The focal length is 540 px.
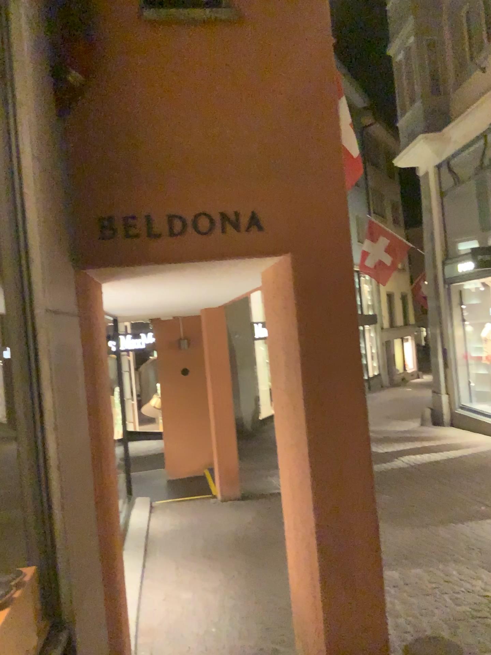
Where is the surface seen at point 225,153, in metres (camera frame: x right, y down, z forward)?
(-0.08, -0.73, 2.39)

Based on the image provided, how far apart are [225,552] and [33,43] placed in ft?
14.1

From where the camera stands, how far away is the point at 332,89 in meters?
2.48

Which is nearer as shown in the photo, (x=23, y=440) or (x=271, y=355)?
(x=23, y=440)

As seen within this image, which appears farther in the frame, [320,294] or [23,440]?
[320,294]

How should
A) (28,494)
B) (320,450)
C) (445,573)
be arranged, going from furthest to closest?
(445,573) → (320,450) → (28,494)

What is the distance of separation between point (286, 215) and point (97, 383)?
1142 millimetres

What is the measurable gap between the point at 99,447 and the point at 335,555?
113cm

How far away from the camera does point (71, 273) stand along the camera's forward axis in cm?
213

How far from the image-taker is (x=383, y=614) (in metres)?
2.51

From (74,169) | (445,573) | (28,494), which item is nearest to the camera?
(28,494)

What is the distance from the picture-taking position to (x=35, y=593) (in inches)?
65.4

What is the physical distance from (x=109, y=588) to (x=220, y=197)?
1765 mm

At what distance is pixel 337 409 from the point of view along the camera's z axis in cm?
242

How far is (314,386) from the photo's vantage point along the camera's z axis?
2420 millimetres

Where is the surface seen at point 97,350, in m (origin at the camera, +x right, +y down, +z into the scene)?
(-0.69, 0.14, 2.54)

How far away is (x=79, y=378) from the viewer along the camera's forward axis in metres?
1.90

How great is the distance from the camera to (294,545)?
2.94 meters

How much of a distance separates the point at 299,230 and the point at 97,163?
91cm

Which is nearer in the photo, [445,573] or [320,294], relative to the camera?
[320,294]

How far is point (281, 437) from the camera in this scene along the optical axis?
293 cm

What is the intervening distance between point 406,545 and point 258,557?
4.30 feet

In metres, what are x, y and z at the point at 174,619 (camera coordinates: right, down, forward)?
(-0.47, 1.99, 3.63)
